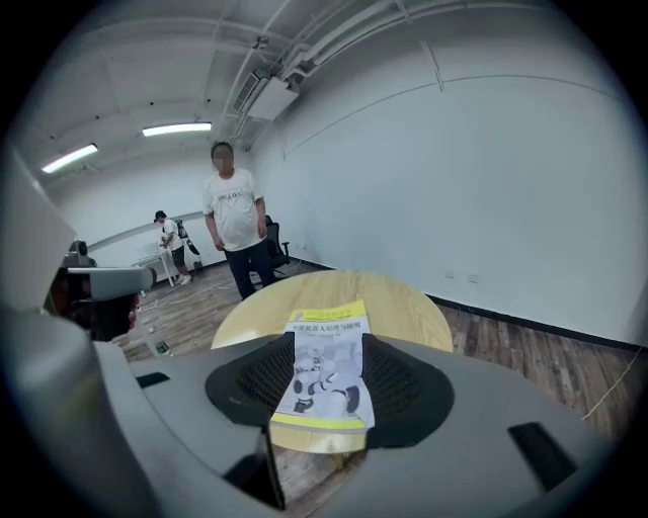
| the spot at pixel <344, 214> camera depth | 194.8 cm |
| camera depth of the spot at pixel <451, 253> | 117.9 cm |
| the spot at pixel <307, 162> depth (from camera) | 213.4 cm |
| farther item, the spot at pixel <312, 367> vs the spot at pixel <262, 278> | the spot at pixel <262, 278> |
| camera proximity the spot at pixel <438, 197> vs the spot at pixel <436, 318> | the spot at pixel <436, 318> |
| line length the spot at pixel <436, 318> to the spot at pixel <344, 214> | 180.2 cm |
